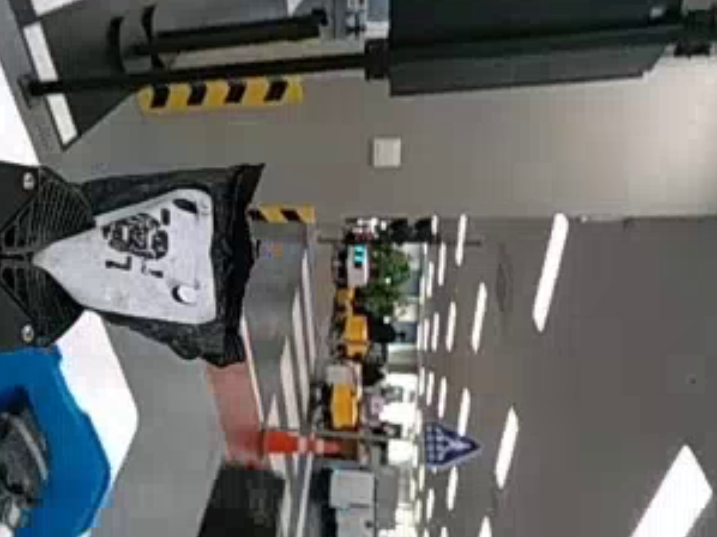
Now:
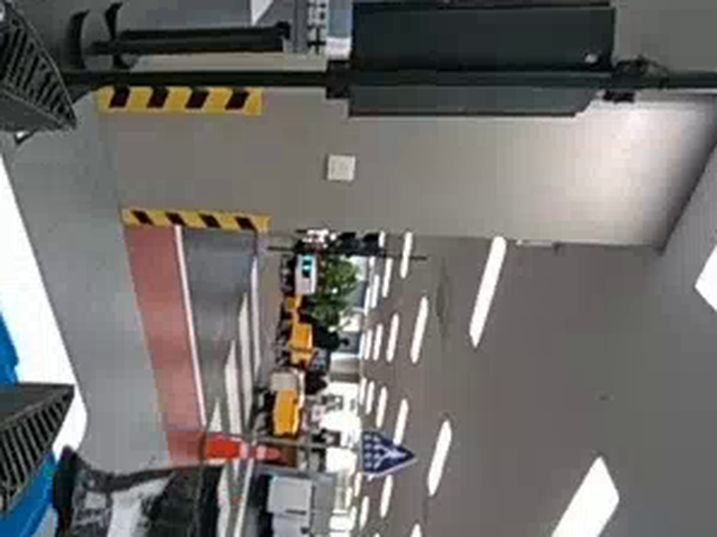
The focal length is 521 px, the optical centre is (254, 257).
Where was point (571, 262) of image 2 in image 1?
[644, 237]
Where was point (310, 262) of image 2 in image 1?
[362, 253]
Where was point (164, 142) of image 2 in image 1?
[205, 139]
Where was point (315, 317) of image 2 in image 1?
[369, 309]
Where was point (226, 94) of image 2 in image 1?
[264, 85]
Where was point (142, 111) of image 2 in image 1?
[183, 109]
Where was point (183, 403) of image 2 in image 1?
[239, 401]
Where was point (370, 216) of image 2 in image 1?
[421, 201]
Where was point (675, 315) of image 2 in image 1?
out of view
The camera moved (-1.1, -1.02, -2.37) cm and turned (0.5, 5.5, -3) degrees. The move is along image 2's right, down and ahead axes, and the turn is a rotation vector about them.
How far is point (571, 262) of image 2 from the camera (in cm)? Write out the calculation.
Match in image 1: (644, 237)
Lens distortion: small
Without the rotation = (644, 237) rotated by (-0.5, -5.5, 3) degrees = (571, 261)
Shift in y = 261 - 262 = -1 px, too small to triangulate
Depth ~ 328.4 cm
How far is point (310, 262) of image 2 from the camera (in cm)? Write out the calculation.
Match in image 1: (362, 253)
Lens distortion: small
Without the rotation = (362, 253) rotated by (-0.5, -5.5, 3) degrees = (311, 262)
Shift in x = 311 - 310 = 1 px, too small to triangulate
Depth ~ 924.0 cm
